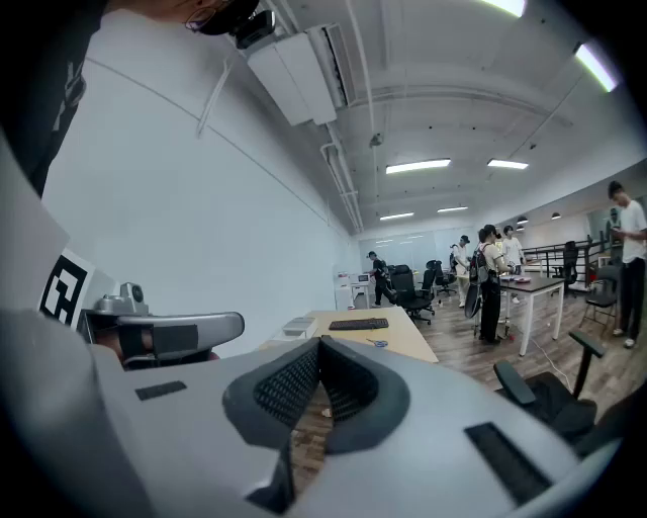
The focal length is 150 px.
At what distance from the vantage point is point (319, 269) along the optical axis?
2177 millimetres

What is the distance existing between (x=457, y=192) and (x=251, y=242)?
6483 mm

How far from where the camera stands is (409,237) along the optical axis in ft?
15.971

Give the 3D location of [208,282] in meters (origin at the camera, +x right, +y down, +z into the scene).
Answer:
(-0.564, 0.108, 0.638)

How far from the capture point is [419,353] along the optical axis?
59.8 cm

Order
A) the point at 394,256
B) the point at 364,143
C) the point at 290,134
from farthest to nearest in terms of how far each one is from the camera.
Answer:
the point at 394,256 > the point at 364,143 > the point at 290,134

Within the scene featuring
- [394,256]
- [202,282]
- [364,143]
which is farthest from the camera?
[394,256]

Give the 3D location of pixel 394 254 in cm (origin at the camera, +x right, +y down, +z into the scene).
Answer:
(247.0, -21.7, 505.2)

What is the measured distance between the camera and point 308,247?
1.901 metres

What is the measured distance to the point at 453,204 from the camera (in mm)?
4199

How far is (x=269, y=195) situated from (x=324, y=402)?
4.599 feet

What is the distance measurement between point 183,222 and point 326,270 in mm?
2031

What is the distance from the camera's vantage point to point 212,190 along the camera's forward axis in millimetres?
688

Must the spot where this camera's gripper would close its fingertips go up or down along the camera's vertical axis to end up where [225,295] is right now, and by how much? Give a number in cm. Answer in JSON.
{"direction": "down", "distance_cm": 13.6}

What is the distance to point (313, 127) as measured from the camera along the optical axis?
2.034 meters

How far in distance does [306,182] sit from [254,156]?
1.172m

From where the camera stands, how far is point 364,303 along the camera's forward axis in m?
4.597

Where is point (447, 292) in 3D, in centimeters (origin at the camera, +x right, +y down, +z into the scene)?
(383.2, 100.3, 394.3)

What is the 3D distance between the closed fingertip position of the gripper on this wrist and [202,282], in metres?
0.757

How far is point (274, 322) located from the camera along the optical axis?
1.075m

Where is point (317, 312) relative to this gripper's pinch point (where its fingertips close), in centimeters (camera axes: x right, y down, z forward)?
(-6.2, 51.4, 152.3)

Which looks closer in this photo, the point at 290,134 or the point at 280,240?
the point at 280,240

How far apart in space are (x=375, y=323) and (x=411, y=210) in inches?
200.48

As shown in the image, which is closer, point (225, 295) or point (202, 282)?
point (202, 282)

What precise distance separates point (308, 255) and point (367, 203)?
4.225 m

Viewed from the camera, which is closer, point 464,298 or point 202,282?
point 202,282

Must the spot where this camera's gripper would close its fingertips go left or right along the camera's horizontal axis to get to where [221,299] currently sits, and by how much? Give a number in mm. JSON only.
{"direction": "left", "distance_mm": 526}
